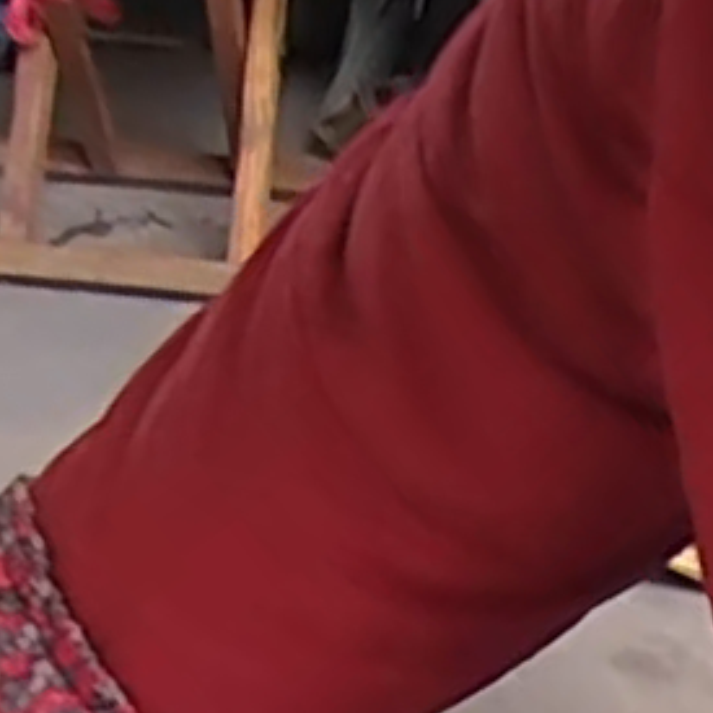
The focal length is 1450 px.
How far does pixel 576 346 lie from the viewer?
0.232m

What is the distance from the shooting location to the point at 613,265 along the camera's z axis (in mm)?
222

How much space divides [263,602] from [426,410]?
5.2 cm

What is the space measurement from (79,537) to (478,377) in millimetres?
107

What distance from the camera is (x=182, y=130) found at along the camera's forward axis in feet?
4.345

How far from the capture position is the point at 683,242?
0.185m

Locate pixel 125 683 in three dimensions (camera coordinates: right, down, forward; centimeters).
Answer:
(-4.9, 6.9, 30.4)

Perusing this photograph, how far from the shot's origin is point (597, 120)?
213 millimetres

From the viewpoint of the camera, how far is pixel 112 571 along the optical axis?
29.7 cm

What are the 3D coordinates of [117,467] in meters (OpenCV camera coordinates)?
(-0.050, 0.023, 0.304)

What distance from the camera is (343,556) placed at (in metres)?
0.258

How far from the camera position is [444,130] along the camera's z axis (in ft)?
0.808

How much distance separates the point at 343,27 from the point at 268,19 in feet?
1.259

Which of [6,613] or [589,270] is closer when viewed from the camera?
[589,270]

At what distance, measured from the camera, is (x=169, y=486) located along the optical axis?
0.935 feet

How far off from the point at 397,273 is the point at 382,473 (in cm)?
3.4

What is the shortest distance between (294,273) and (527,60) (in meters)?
0.063

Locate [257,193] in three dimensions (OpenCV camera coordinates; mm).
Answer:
(-78, -129, 1200)

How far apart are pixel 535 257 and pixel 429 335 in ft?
0.087
